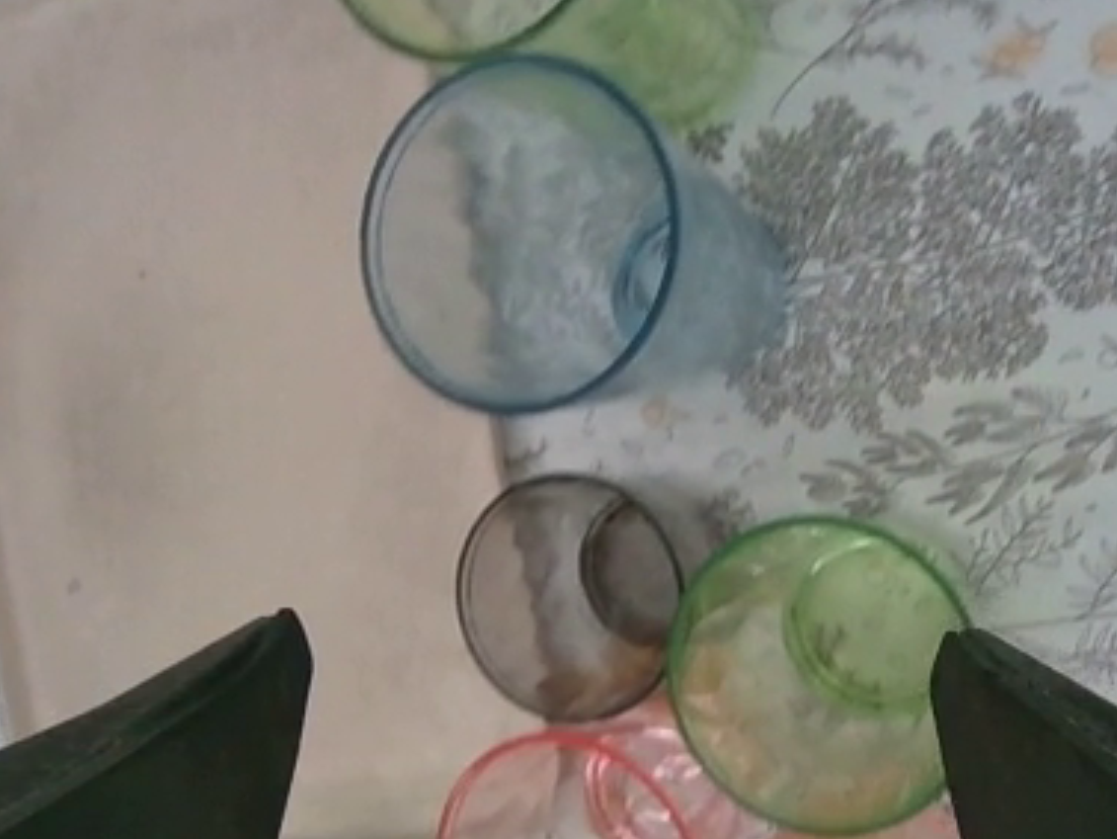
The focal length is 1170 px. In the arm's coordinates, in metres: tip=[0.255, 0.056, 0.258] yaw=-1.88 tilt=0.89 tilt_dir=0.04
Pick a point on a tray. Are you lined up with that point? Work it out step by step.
Tray: at (199, 449)
Spot straight below the gripper: (878, 544)
Error right in the picture ≈ -0.294 m
Error up in the picture ≈ 0.023 m
Picture right, in the arm's axes = (cos(yaw), sin(yaw)) = (cos(-1.88), sin(-1.88)) = (-0.304, -0.953)
Picture up, in the arm's axes = (-sin(yaw), cos(yaw)) = (0.953, -0.304)
Move = error right × picture right + error up × picture up = -0.294 × (-0.304, -0.953) + 0.023 × (0.953, -0.304) = (0.111, 0.273) m
Goal = tip + move = (0.255, 0.056) + (0.111, 0.273) = (0.366, 0.329) m
Distance to move = √(0.111² + 0.273²) = 0.295 m
Lined up (within 0.02 m)? 0.295 ≥ 0.02, so no
